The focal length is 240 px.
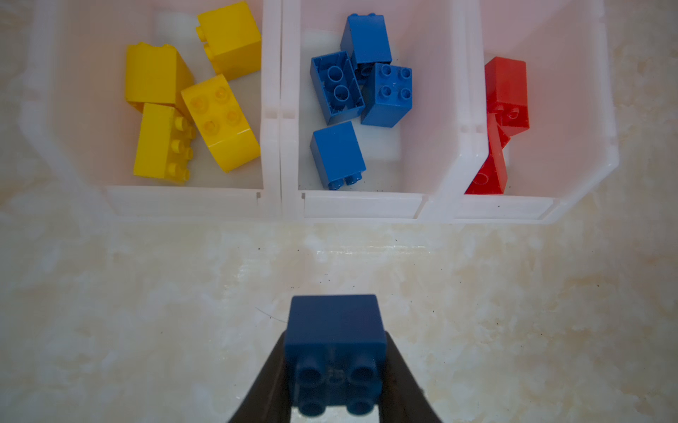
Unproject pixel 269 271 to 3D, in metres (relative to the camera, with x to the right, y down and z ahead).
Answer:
(-0.055, 0.052, 0.200)

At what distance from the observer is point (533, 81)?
22.7cm

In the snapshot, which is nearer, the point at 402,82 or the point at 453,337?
the point at 402,82

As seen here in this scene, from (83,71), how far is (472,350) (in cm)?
35.0

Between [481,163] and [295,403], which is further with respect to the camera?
[481,163]

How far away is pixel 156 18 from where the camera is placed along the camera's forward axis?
20.1 cm

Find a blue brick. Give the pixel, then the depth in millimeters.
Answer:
(335, 326), 78 millimeters

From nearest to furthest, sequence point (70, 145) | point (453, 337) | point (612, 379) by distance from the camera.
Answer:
point (70, 145), point (453, 337), point (612, 379)

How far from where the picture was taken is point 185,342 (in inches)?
7.31

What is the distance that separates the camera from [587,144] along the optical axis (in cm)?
18.6

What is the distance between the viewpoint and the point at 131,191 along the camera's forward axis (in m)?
0.15

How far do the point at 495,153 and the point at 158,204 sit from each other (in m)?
0.25

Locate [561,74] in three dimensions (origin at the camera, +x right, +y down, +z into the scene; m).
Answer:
(0.195, -0.106, 0.203)

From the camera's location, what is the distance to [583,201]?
26.1cm

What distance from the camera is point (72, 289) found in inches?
6.95

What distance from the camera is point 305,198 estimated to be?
163mm

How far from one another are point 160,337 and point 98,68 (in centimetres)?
17.8

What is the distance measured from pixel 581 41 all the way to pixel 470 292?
216mm
